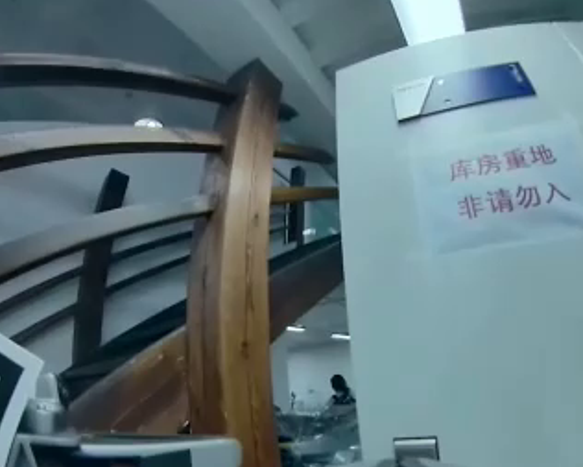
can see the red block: no
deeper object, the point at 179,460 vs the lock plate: lock plate
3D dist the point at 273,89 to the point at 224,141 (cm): 34.3
